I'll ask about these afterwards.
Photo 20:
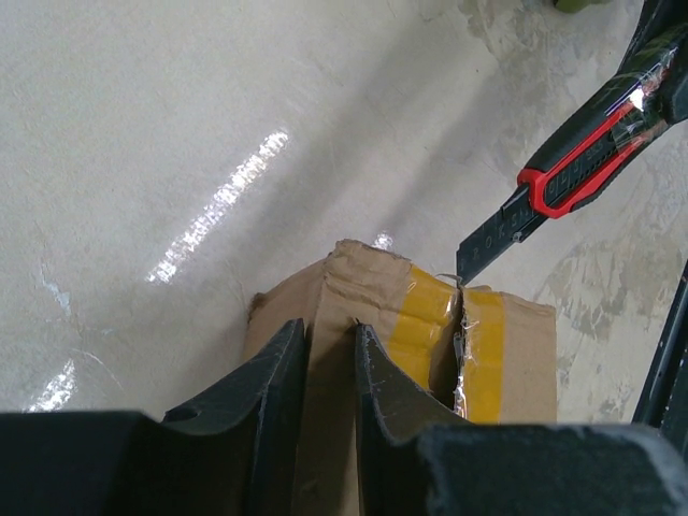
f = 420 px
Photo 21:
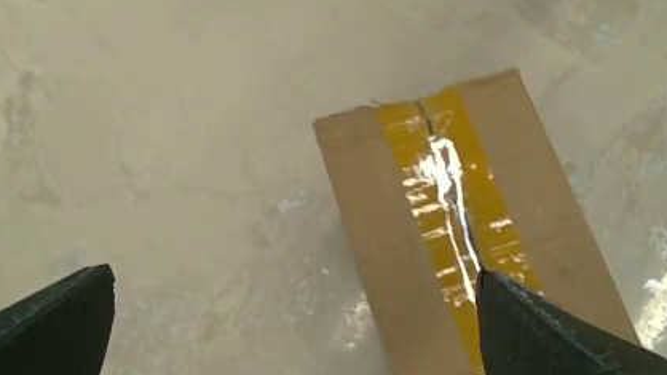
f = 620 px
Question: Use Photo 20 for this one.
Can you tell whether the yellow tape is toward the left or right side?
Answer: Right

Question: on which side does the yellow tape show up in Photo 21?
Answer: Right

